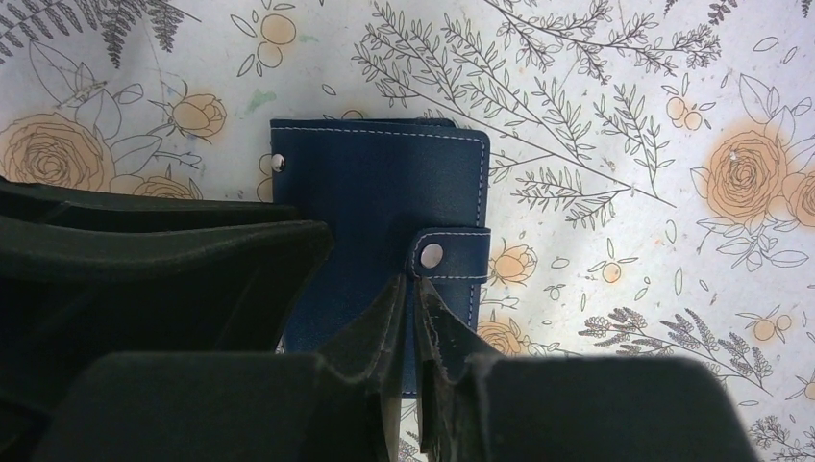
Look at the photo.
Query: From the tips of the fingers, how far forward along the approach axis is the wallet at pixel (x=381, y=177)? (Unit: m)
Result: 0.033 metres
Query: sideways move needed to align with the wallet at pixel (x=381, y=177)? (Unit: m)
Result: 0.010 metres left
